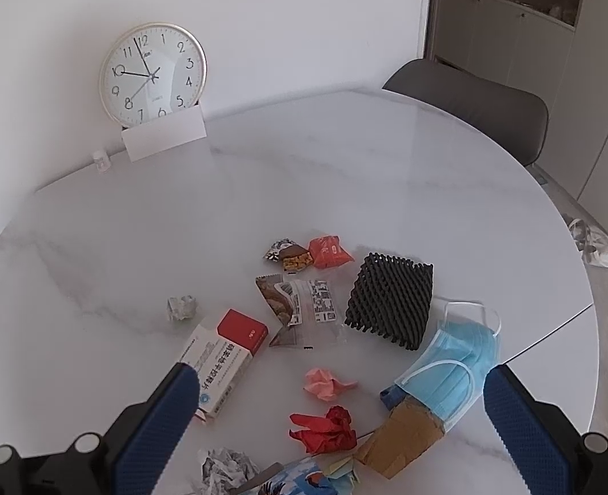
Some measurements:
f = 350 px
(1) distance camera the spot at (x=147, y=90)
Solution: approx. 27.5 inches
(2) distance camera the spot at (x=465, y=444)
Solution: approx. 12.3 inches
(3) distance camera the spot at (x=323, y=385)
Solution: approx. 14.3 inches
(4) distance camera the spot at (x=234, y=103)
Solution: approx. 33.2 inches
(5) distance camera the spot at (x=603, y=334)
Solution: approx. 42.4 inches
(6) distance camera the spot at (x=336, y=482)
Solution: approx. 11.2 inches
